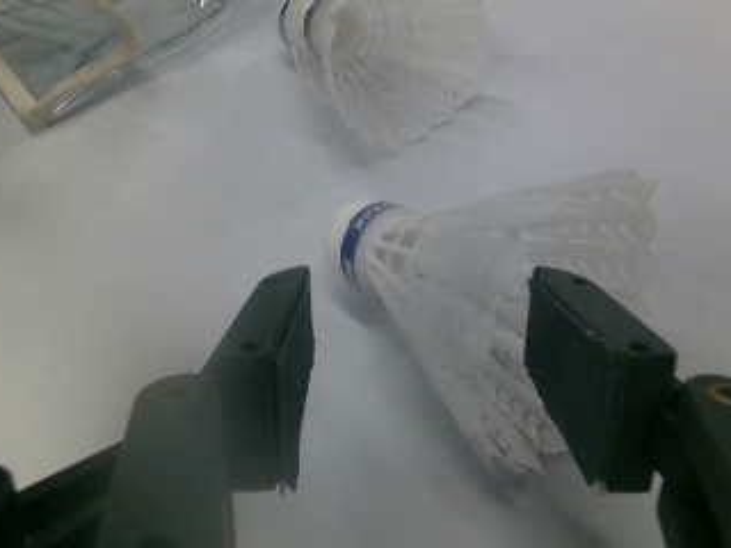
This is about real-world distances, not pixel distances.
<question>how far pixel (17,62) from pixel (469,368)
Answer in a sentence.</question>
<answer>I'd say 31.7 cm.</answer>
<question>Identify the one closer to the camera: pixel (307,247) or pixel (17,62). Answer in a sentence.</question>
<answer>Pixel (307,247) is nearer the lens.</answer>
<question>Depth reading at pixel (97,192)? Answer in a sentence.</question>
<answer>The camera is 20.7 cm from pixel (97,192).</answer>
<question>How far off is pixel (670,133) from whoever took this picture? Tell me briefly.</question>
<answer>Roughly 15.6 cm.</answer>
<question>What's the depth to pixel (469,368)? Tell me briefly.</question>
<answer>Around 11.0 cm.</answer>
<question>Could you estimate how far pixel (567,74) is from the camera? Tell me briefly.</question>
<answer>Roughly 18.5 cm.</answer>
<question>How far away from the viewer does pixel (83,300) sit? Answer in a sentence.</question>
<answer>It's roughly 17.1 cm from the lens.</answer>
